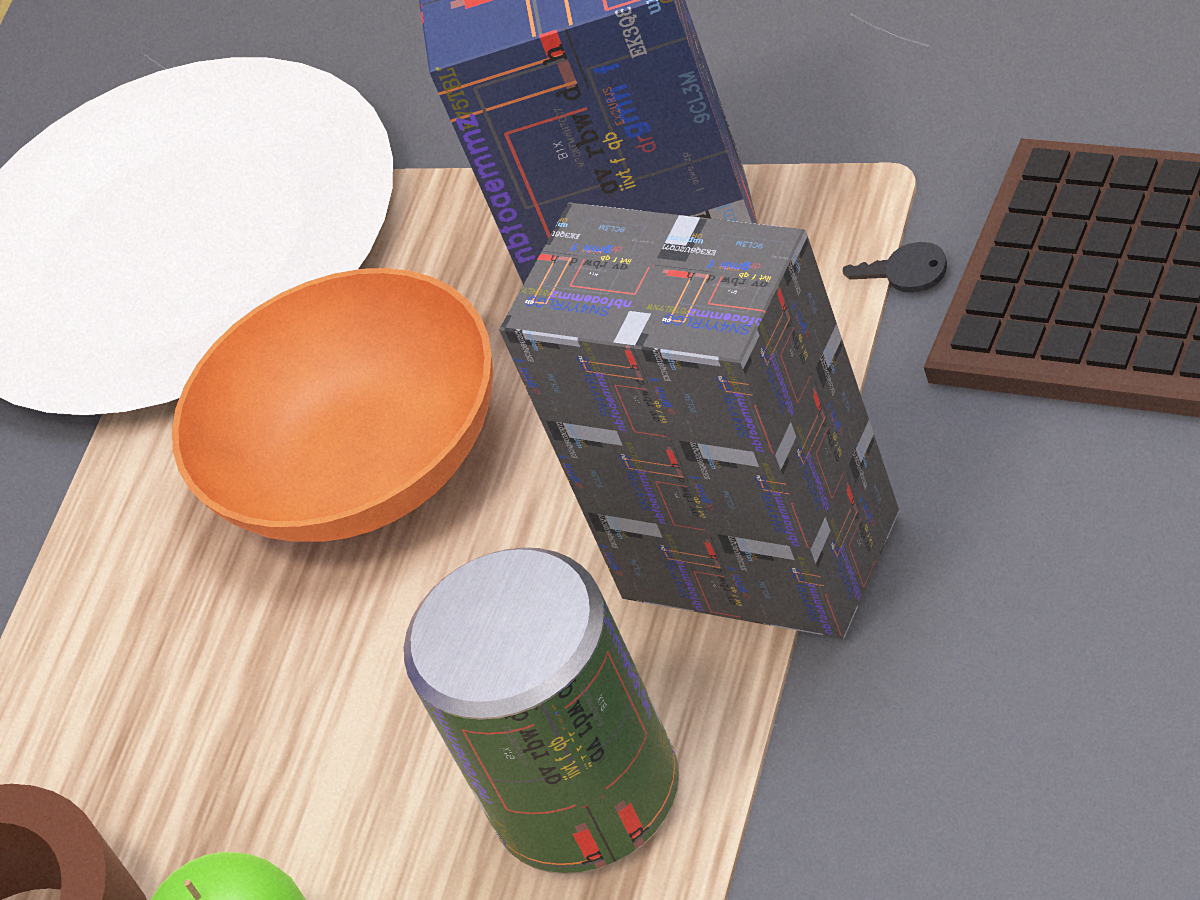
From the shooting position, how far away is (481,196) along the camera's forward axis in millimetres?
1369

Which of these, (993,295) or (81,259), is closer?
(993,295)

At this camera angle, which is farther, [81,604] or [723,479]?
[81,604]

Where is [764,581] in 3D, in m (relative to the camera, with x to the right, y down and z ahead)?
(0.062, 0.050, 1.138)

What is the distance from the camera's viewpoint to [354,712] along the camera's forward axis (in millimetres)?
1194

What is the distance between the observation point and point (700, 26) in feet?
4.61

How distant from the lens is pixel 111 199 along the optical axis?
1.44 m

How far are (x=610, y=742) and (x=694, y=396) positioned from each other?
127 mm

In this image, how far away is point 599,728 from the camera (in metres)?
1.06

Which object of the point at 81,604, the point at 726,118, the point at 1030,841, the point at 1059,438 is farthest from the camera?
the point at 726,118

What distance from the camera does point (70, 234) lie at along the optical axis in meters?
1.43

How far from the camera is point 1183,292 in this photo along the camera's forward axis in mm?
1194

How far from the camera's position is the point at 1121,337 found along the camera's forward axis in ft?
3.90

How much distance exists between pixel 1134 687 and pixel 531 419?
298 mm

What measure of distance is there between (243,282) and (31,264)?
0.12m

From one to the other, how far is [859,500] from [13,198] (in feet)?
1.66

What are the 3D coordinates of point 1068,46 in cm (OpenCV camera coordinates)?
(20.7, -17.8, 132.8)

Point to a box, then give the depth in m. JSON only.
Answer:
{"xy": [705, 414], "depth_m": 1.065}

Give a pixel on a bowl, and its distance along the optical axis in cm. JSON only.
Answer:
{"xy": [335, 405], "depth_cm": 130.2}
